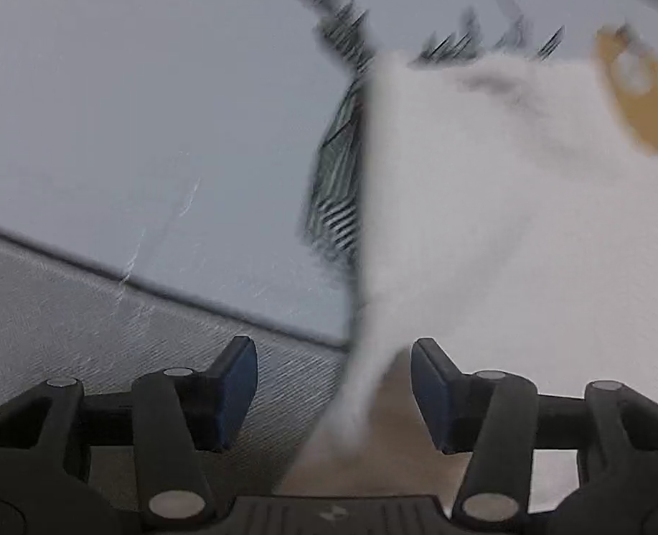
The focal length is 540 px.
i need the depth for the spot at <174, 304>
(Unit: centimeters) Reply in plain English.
The spot at <174, 304> sits 19.4 centimeters from the camera.

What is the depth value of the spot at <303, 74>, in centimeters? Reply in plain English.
The spot at <303, 74> is at a depth of 23.7 centimeters.

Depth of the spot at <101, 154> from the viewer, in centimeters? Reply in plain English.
The distance between the lens and the spot at <101, 154> is 20.5 centimeters.

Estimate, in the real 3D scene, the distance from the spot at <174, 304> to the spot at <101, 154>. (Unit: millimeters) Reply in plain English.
The actual distance between the spot at <174, 304> and the spot at <101, 154> is close to 72 millimeters.

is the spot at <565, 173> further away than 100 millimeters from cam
yes

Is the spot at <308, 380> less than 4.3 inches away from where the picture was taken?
no

